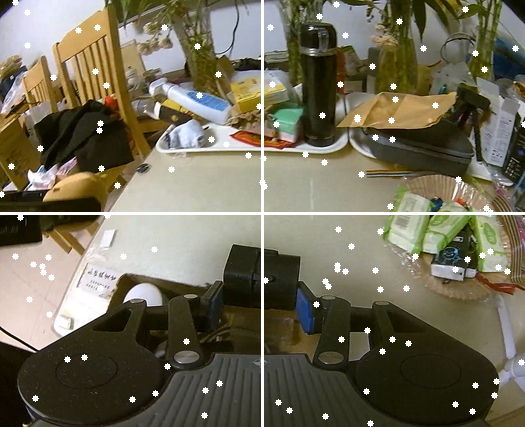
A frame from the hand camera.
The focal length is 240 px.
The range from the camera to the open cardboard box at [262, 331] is 10.4 inches.
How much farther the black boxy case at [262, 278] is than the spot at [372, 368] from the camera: 3.3 inches.
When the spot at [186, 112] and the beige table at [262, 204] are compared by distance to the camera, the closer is the beige table at [262, 204].
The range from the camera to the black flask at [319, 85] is 14.0 inches.
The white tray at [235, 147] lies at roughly 18.3 inches from the camera.
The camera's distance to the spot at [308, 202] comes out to 14.9 inches.
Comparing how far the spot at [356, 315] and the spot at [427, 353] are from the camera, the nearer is the spot at [427, 353].
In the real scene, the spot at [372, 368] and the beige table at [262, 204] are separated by 13.7 inches, point to point.
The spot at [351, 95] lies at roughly 22.0 inches from the camera.
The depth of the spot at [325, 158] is 17.0 inches.
